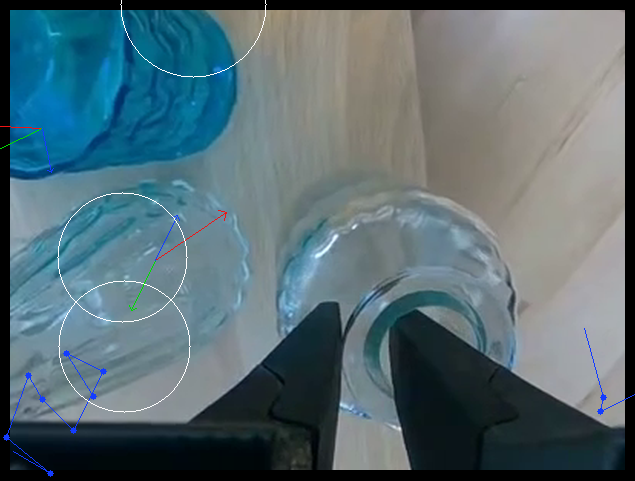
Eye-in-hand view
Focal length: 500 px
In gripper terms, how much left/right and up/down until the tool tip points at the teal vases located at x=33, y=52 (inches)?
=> 2.8 inches left, 2.2 inches up
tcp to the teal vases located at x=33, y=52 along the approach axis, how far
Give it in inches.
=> around 0.4 inches
